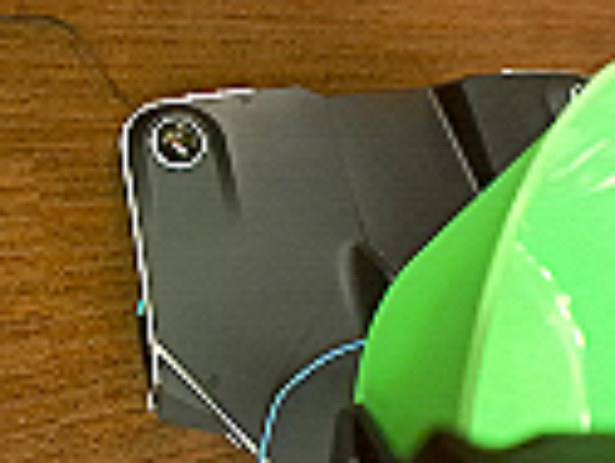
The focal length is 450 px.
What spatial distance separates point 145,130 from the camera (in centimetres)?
44.5

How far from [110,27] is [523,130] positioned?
57.2 centimetres

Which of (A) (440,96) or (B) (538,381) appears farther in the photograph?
(A) (440,96)

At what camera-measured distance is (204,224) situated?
43.7 centimetres

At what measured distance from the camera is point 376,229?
51.3 centimetres

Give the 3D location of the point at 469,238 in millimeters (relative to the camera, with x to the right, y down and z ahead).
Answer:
(45, 2, 126)

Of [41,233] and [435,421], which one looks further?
[41,233]

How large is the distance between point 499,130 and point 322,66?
10.00 inches

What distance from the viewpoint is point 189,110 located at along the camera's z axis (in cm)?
46.7

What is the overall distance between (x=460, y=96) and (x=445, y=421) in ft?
1.781

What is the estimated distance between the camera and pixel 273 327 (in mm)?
420

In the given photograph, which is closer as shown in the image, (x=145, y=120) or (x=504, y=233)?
(x=504, y=233)

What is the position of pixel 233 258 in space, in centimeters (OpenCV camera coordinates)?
(-7.2, 2.6, 43.3)

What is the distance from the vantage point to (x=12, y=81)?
587 millimetres

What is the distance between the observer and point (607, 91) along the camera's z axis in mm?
137

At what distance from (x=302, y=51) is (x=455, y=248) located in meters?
0.579

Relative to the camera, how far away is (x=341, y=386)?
0.420 m

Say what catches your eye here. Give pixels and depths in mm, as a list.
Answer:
- green bowl (573, 283): 178 mm
